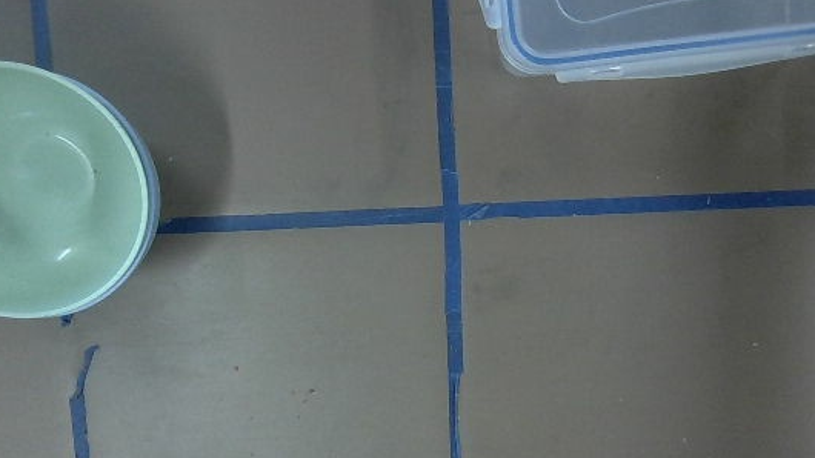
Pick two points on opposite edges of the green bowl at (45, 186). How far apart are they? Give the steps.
Real size ≈ 13.3 cm
Edge pixels: (45, 71), (45, 315)
Apparent size = 315 - 71 = 244 px
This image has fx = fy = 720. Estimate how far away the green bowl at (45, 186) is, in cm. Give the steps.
Distance from the camera = focal length · real size / apparent size = 720 · 13.3 / 244 = 39.2 cm
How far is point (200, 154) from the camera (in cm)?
44.7
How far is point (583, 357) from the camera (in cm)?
45.7
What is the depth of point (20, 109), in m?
0.407
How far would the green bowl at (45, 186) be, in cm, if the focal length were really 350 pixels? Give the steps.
Distance from the camera = focal length · real size / apparent size = 350 · 13.3 / 244 = 19.1 cm
